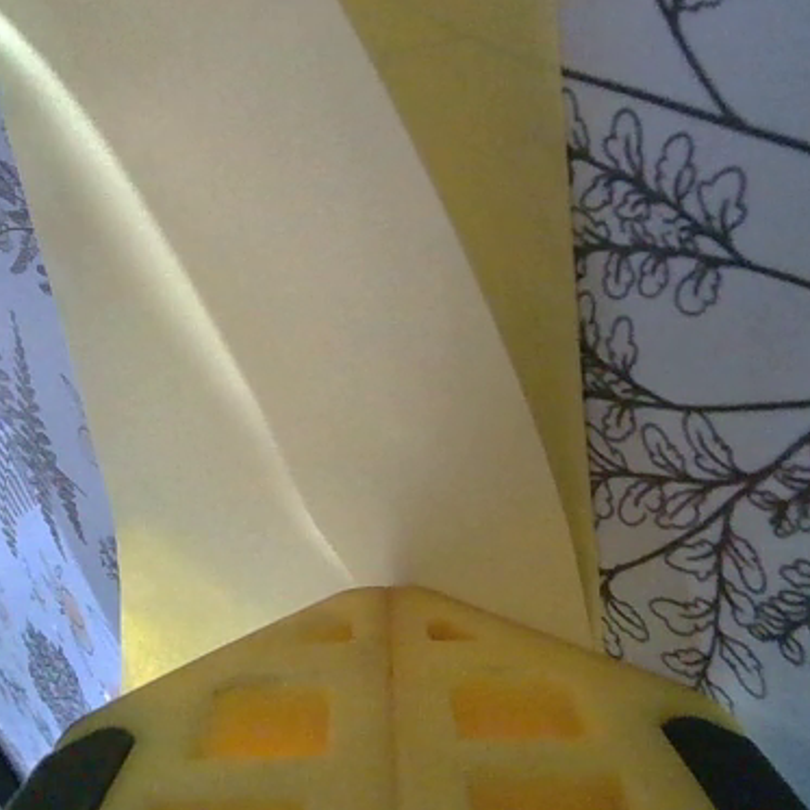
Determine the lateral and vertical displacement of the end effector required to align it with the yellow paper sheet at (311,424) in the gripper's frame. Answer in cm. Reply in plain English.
It's 0.9 centimeters to the left and 2.2 centimeters up.
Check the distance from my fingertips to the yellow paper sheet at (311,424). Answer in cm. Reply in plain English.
About 2.5 centimeters.
